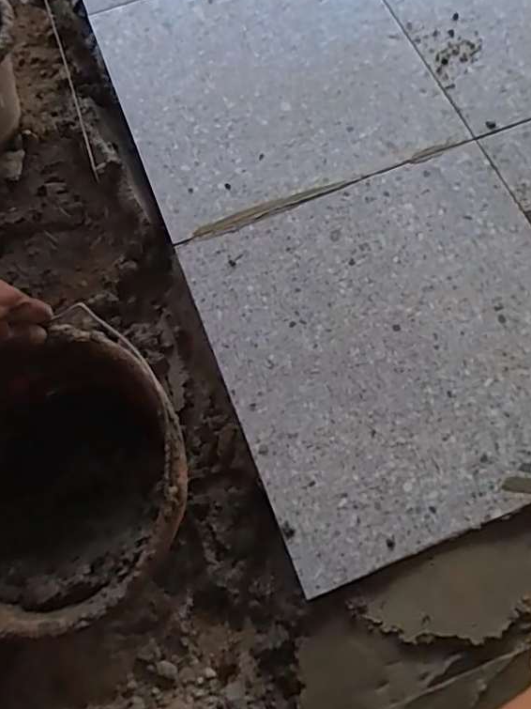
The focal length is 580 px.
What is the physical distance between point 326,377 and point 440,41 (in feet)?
1.639

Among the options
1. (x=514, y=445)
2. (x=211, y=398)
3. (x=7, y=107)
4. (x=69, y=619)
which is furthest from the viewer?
(x=7, y=107)

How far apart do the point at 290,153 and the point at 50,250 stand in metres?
0.338

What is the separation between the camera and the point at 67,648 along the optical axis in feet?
2.045

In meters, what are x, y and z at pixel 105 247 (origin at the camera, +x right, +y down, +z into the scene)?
(-0.209, -0.144, 0.746)

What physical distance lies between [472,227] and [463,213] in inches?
0.80

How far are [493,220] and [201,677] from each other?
0.586 meters

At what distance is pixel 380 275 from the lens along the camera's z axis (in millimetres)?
665

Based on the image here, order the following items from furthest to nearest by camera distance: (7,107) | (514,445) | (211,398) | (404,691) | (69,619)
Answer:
(7,107) > (211,398) > (514,445) > (404,691) > (69,619)

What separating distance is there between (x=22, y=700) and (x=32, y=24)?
931 mm

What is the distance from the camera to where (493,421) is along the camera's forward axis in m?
0.617

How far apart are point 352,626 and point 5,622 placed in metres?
0.307

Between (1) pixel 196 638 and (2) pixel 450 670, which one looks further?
(1) pixel 196 638

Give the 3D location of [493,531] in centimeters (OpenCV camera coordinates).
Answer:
(21.9, 16.5, 59.0)

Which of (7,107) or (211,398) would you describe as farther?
(7,107)

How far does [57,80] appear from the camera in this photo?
33.49 inches

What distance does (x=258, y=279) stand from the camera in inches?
26.21

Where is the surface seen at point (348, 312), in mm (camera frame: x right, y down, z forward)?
(92, -52, 653)

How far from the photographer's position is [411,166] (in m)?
0.706

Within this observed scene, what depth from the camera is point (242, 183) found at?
702mm

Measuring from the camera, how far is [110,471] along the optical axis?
24.53 inches

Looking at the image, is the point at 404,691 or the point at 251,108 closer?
the point at 404,691

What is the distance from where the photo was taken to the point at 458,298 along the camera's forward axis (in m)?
0.657
